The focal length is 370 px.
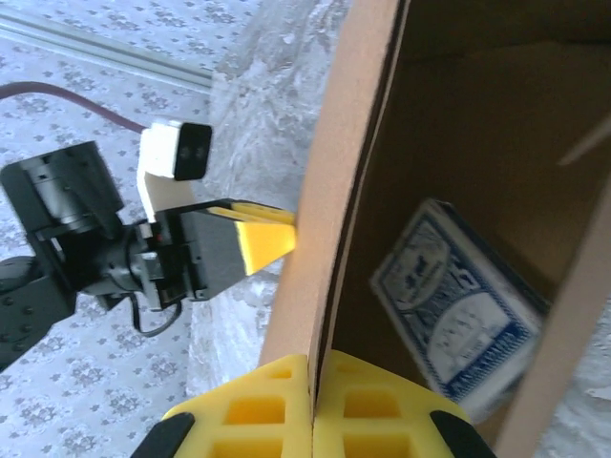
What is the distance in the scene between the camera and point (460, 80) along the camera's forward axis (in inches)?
8.18

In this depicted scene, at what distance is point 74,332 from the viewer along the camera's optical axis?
64.4cm

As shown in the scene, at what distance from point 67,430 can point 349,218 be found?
78.3 centimetres

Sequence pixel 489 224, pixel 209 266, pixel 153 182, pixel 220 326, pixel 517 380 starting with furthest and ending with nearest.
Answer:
pixel 220 326
pixel 153 182
pixel 209 266
pixel 489 224
pixel 517 380

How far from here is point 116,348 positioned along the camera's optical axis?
26.63 inches

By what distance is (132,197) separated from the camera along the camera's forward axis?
0.708 m

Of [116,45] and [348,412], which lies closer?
[348,412]

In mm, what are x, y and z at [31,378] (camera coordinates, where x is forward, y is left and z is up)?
(611, 457, -247)

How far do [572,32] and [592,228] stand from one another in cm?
8.5

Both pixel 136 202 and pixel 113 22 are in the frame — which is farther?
pixel 136 202

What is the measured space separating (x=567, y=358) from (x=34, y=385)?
754 mm

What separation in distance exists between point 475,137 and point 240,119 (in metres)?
0.419

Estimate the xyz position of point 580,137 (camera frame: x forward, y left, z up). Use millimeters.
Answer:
(155, -115, 39)

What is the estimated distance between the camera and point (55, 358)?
62.9cm

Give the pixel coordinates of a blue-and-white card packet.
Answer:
(456, 315)

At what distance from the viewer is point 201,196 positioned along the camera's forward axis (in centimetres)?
70.4

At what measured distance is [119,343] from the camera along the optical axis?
67.9cm

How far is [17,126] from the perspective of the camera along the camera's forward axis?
0.623 meters
